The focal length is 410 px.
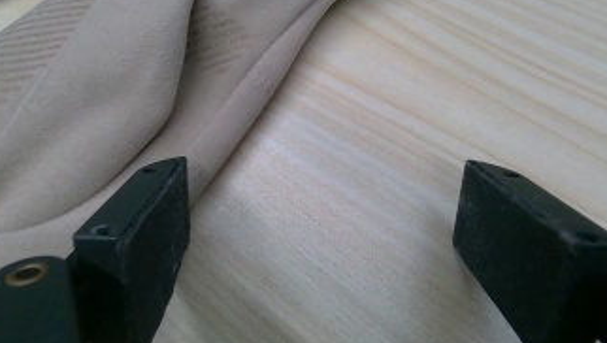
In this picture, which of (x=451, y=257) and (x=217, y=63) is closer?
(x=451, y=257)

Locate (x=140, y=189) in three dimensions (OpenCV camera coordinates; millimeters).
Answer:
(-28, 3, 70)

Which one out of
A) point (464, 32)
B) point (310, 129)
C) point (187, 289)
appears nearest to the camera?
point (187, 289)

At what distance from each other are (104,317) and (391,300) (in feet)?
0.226

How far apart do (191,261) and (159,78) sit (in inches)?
1.86

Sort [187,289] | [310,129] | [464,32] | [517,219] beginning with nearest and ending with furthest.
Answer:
[517,219] < [187,289] < [310,129] < [464,32]

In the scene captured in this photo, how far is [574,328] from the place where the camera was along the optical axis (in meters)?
0.065

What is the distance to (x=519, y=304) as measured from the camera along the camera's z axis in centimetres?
7.3

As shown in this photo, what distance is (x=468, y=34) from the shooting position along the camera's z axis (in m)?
0.146

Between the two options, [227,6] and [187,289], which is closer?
[187,289]

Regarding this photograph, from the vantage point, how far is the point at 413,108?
13.0cm

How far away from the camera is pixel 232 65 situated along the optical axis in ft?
0.434

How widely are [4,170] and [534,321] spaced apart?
10.9cm

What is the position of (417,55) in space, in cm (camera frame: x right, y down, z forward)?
(3.9, -4.0, 14.1)

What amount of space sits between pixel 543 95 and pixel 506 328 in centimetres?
7.6

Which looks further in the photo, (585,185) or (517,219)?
(585,185)

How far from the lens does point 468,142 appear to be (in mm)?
126

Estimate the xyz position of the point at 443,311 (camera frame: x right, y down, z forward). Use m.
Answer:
(0.034, 0.034, 0.103)

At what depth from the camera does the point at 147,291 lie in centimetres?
6.3

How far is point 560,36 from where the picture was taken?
14.7cm

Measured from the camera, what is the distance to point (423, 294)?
0.343ft

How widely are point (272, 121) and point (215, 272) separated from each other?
1.90 inches

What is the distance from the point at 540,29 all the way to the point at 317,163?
0.322ft
